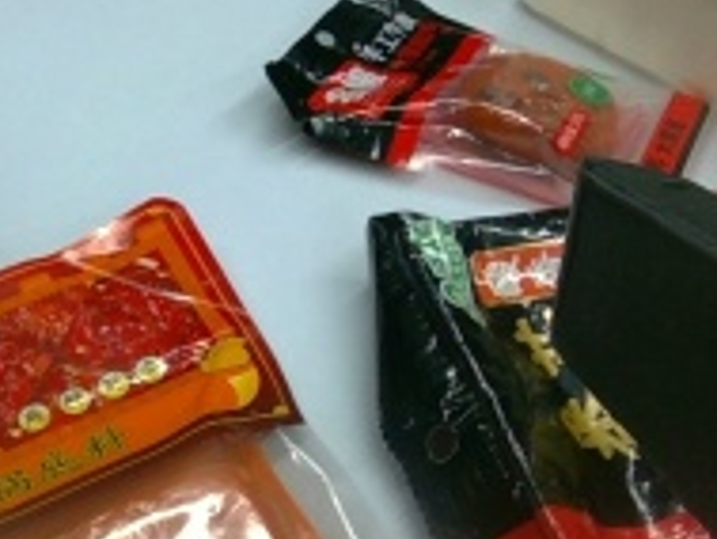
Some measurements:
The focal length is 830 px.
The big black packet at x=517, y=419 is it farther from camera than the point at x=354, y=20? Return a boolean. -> False
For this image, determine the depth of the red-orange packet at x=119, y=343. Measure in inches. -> 9.2 in from the camera.
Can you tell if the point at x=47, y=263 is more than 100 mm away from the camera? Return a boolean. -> True
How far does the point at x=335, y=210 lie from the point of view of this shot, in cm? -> I'd say 29.7 cm.
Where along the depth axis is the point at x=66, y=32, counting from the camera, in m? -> It's 0.356 m away.
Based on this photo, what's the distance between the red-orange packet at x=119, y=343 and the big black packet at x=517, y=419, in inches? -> Somewhere around 4.4 in.
